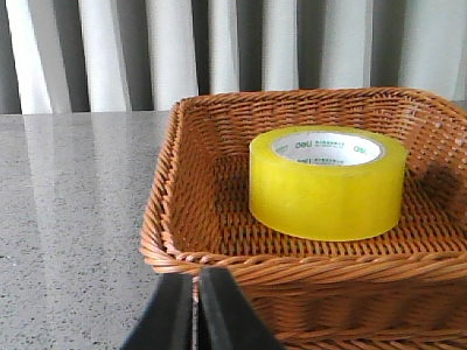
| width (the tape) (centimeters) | 10.8 |
